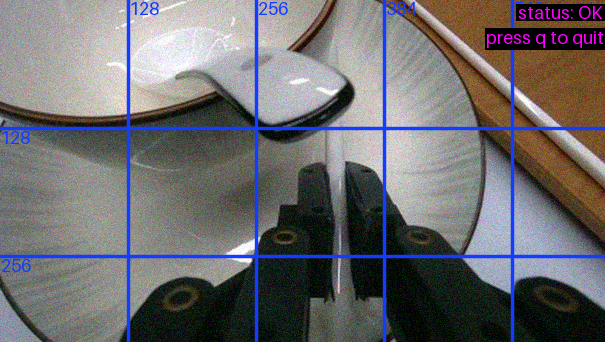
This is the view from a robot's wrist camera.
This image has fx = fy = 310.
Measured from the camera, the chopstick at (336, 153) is 108 millimeters away.
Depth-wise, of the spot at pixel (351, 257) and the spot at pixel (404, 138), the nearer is the spot at pixel (351, 257).
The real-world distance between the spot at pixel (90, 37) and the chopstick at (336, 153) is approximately 104 millimeters.
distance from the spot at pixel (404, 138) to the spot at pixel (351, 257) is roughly 72 millimeters
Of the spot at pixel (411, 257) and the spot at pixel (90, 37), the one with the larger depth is the spot at pixel (90, 37).
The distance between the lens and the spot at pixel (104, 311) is 102 millimeters.
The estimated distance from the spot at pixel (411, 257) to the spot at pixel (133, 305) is 96 millimeters.
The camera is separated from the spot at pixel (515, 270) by 121 millimeters.
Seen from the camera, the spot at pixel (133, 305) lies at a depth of 106 millimeters.
